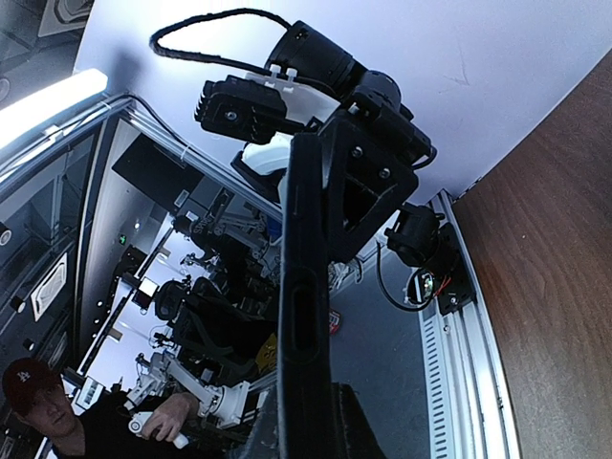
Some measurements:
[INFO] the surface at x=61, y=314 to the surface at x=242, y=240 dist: 490cm
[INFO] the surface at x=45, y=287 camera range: 341cm
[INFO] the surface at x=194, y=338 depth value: 183cm
